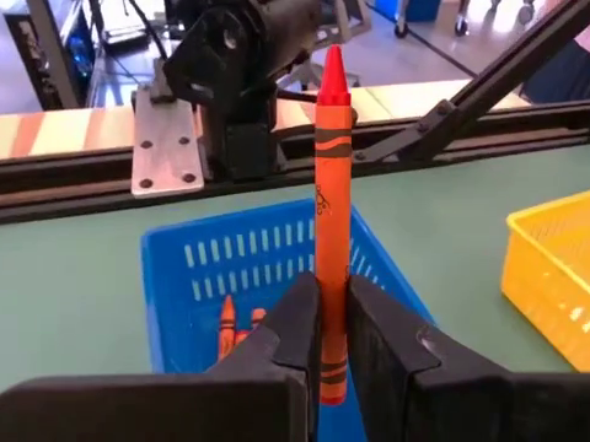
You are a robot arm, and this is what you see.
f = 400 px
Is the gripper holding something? Yes, it is.
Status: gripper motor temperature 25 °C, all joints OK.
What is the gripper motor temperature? The gripper motor temperature is 25 °C.
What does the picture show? A robot gripper holds a crayon upright above a table with a blue basket and part of a yellow one, with a dark metal frame behind them.
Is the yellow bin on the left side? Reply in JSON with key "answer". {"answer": "no"}
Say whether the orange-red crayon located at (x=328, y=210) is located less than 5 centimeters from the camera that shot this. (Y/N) N
